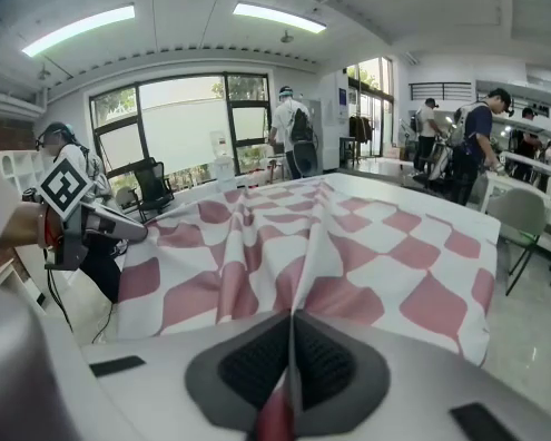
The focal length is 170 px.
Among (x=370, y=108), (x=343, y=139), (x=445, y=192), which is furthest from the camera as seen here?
(x=370, y=108)

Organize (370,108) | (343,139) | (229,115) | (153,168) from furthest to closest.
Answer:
(370,108)
(343,139)
(229,115)
(153,168)

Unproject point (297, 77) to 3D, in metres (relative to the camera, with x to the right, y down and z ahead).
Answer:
(0.417, -3.297, 3.179)

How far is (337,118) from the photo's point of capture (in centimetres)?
401.4

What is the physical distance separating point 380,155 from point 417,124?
3.79 metres

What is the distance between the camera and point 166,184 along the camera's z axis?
2.65m

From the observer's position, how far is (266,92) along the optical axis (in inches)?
129.38

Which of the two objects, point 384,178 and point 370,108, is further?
point 370,108

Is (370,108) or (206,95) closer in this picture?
(206,95)

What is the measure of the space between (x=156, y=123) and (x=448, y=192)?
4968 mm

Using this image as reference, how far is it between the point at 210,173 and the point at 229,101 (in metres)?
1.51

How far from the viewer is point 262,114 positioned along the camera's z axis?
3471 millimetres

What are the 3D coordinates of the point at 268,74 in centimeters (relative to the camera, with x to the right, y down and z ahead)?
(-23.1, -317.9, 301.9)

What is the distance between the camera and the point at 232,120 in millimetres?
3186

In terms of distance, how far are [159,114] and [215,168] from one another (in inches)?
60.67

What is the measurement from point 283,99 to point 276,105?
1.65 meters

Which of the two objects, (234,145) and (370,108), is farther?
(370,108)

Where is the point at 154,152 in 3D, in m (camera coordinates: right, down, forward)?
(-2.287, -1.277, 2.732)

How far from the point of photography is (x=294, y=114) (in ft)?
6.05

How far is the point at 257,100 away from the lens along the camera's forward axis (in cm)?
327.3

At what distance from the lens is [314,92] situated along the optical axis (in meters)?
3.48

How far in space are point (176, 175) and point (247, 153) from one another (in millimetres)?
1569

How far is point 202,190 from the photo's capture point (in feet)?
10.33
